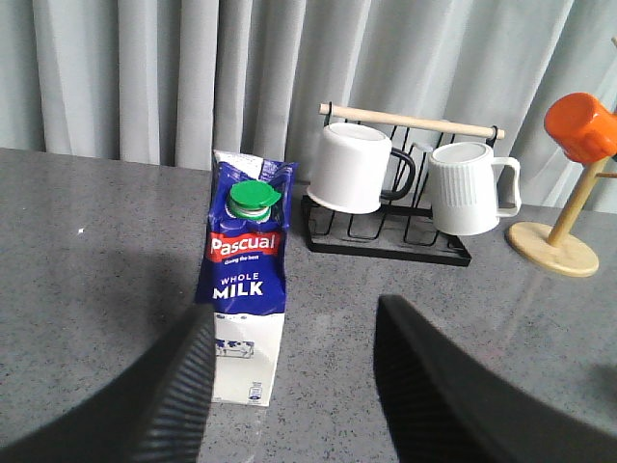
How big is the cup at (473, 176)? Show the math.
Real size: about 11.6 cm
Edge pixels: (472, 142), (476, 234)
Size in the image = sqrt((476 - 472)^2 + (234 - 142)^2) = 92 px
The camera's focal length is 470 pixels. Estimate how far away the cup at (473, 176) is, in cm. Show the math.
Distance from the camera = focal length * real size / size in the image = 470 * 11.6 / 92 = 59.3 cm
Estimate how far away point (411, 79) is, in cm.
75.5
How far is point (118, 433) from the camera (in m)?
0.07
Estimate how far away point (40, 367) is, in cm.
39.9
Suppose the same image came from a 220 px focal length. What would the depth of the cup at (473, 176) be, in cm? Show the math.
Distance from the camera = focal length * real size / size in the image = 220 * 11.6 / 92 = 27.7 cm
